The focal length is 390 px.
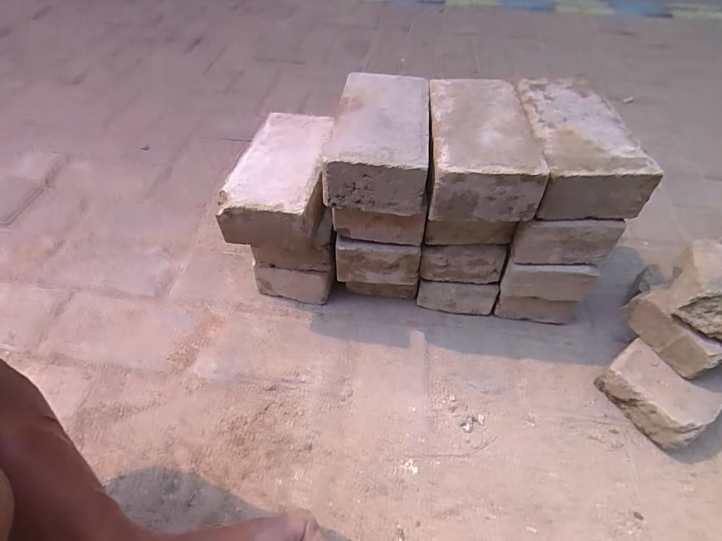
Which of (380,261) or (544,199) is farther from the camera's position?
(380,261)

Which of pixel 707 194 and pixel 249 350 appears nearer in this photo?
pixel 249 350

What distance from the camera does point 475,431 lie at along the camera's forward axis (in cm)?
46.8

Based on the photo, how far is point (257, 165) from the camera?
0.467 m

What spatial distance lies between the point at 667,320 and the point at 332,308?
0.404m

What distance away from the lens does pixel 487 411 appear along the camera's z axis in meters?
0.482

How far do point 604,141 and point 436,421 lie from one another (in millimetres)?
358

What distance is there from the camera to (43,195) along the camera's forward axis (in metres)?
0.704

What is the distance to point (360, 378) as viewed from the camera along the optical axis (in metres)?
0.503

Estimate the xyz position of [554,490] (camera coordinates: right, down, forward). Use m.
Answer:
(0.212, 0.241, 0.431)

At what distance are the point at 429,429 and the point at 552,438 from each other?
0.144 meters

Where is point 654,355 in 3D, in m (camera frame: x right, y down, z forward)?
(0.342, 0.099, 0.459)

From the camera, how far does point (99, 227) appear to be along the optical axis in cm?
67.4

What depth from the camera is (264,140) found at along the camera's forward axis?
1.608 feet

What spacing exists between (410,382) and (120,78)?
1.069m

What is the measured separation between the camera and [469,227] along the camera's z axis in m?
0.448

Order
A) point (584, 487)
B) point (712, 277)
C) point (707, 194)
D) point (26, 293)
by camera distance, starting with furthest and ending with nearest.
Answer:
point (707, 194), point (26, 293), point (584, 487), point (712, 277)

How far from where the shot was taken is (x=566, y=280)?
0.473 meters

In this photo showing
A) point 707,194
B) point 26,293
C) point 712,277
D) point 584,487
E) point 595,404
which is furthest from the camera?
point 707,194

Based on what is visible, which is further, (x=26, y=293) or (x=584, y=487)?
(x=26, y=293)

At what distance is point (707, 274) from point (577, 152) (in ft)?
0.601

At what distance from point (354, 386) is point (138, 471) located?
26.0 centimetres

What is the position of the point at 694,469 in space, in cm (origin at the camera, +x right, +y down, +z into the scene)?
(37.3, 22.3, 44.1)
